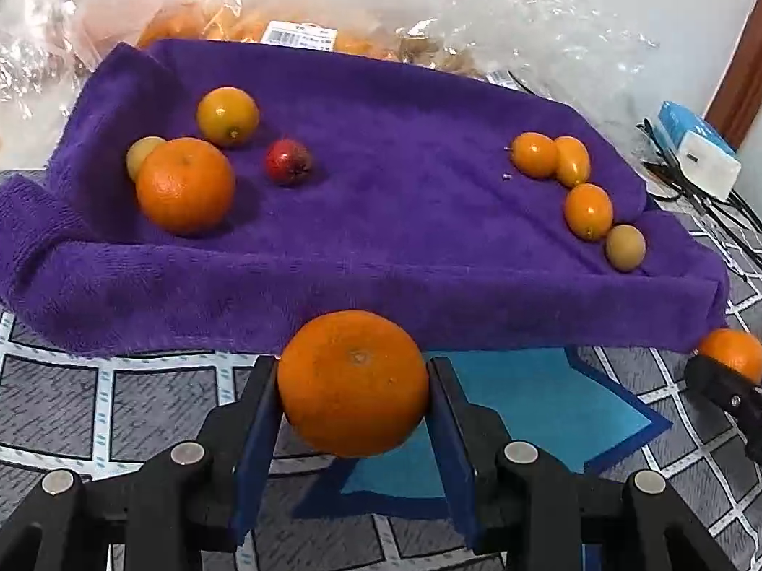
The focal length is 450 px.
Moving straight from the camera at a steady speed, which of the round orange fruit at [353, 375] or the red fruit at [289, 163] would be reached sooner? The round orange fruit.
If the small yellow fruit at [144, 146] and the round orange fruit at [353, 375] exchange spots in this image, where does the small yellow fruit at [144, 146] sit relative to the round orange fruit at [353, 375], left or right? Right.
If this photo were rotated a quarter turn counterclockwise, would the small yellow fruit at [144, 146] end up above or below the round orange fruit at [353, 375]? Below.
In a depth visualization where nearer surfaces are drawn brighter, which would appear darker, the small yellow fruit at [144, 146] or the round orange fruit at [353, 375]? The small yellow fruit.
